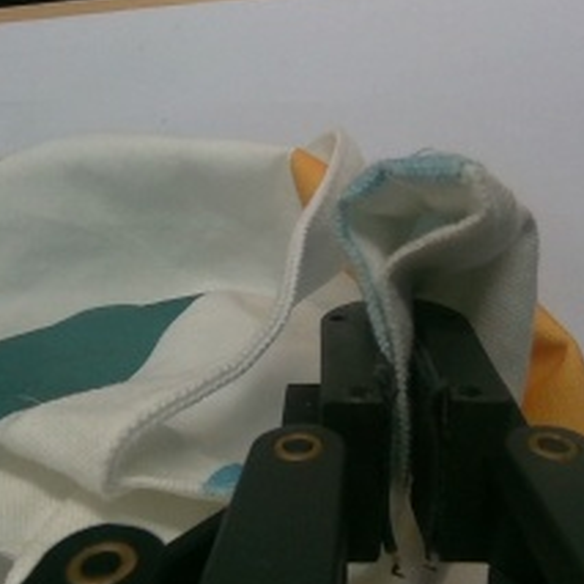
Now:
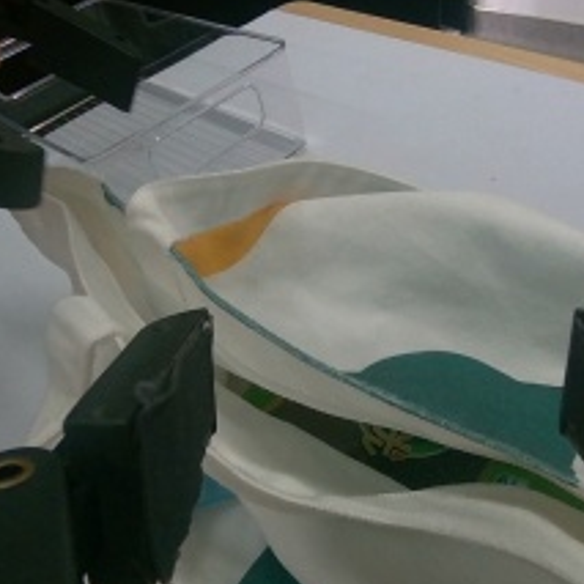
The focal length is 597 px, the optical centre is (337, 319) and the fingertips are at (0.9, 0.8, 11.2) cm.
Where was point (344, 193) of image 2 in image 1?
out of view
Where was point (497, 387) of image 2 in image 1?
[121, 323]
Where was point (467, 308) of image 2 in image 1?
[103, 256]
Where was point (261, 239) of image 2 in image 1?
out of view
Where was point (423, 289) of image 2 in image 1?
[53, 253]
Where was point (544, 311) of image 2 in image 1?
[168, 229]
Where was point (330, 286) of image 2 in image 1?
out of view
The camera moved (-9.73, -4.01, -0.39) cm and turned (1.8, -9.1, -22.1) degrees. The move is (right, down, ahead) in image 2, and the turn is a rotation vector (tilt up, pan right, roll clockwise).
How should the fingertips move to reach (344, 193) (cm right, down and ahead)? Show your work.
In image 1: out of view, so can't triangulate
Estimated depth ~ 27.7 cm
Right of the camera = (x - centre x) * depth / focal length = (344 - 337) * 27.7 / 597 = 0.3 cm
Down from the camera = (y - centre y) * depth / focal length = (193 - 319) * 27.7 / 597 = -5.8 cm
Offset = (right, down, depth) - fingertips = (0.3, -5.8, 27.7) - (0.9, 0.8, 11.2) = (-0.6, -6.6, 16.5) cm
If I closed now, would that point be between the fingertips? no
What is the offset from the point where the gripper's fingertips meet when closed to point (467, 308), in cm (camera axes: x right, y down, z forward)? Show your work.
In image 1: (103, 256)
Lens distortion: small
With the camera's turn undone = (103, 256) rotated by (-1.8, 9.1, 22.1) degrees = (240, 215)
Disparity in x = 240 - 467 = -227 px
Pixels from centre = 240 - 337 = -97 px
Depth = (focal length * move right - pixels from centre * move ahead) / disparity = (597 * (-9.73) - (-97) * (-0.39)) / (-227) = (-5808.81 - 37.83) / (-227) = -5846.64 / (-227) = 25.8 cm
Right of the camera = (x - centre x) * depth / focal length = (467 - 337) * 25.8 / 597 = 5.6 cm
Down from the camera = (y - centre y) * depth / focal length = (308 - 319) * 25.8 / 597 = -0.5 cm
Offset = (right, down, depth) - fingertips = (5.6, -0.5, 25.8) - (0.9, 0.8, 11.2) = (4.7, -1.3, 14.6) cm
If I closed now, would that point be between the fingertips? no
